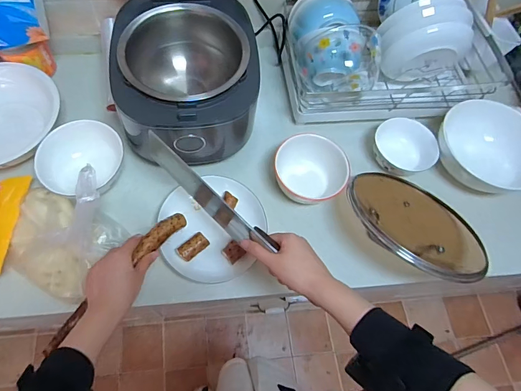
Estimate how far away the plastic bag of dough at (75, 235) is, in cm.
56.9
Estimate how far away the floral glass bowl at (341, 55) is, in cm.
70.3
